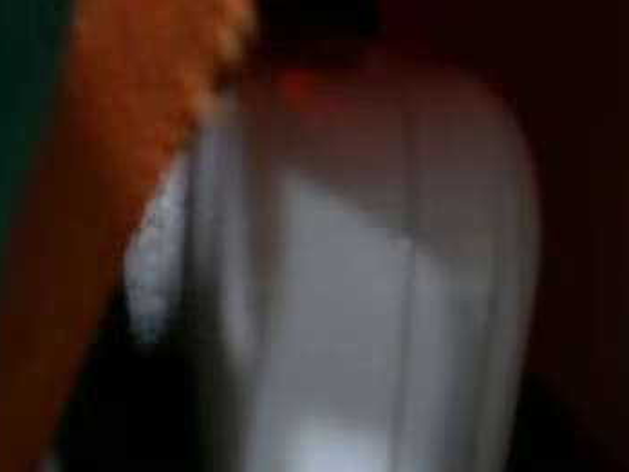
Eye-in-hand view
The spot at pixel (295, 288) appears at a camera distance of 5.8 cm.
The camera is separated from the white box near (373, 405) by 5.9 cm.
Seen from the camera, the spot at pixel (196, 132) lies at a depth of 6.2 cm.
